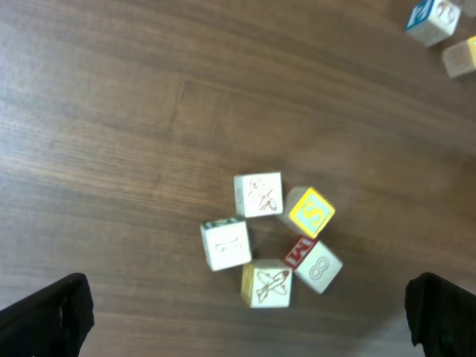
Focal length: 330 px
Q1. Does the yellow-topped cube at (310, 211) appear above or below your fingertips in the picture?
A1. above

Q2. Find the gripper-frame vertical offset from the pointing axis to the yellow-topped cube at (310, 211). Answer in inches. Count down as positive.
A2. 2.7

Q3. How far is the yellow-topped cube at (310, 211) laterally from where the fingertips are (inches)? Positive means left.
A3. -1.7

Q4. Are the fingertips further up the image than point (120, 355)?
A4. yes

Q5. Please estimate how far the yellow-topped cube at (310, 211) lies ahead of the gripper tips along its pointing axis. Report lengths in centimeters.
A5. 14.8

